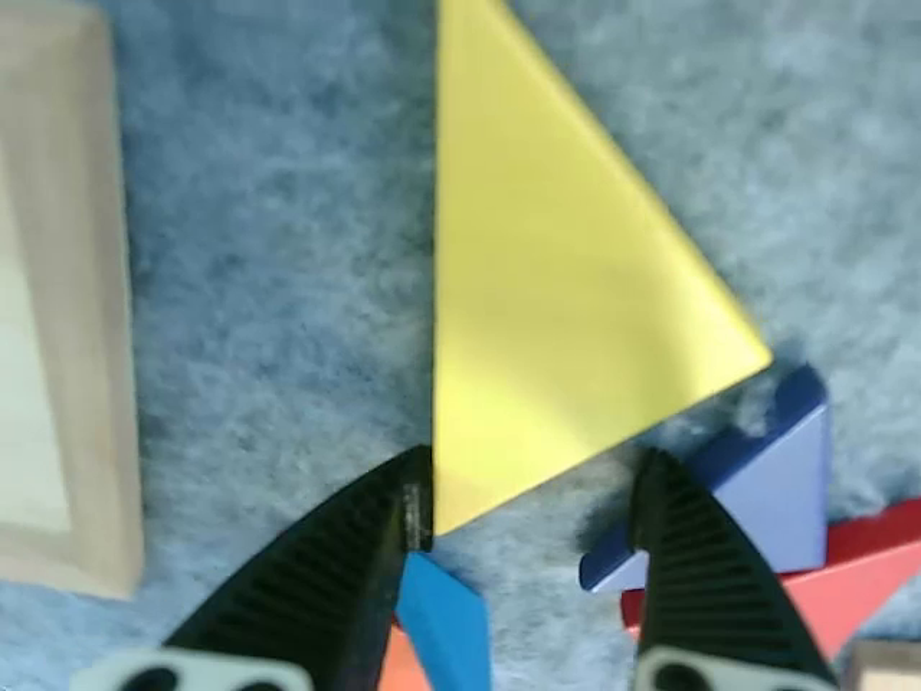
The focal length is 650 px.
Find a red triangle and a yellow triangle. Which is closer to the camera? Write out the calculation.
Red triangle: at (874, 553), depth ≈ 12.1 cm
Yellow triangle: at (586, 323), depth ≈ 9.2 cm
Compare the depths: 9.2 < 12.1
Closer: yellow triangle
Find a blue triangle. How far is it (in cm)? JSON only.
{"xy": [769, 478], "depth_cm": 10.8}
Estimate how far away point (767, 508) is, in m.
0.113
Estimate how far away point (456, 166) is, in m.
0.080
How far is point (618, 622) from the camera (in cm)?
16.0
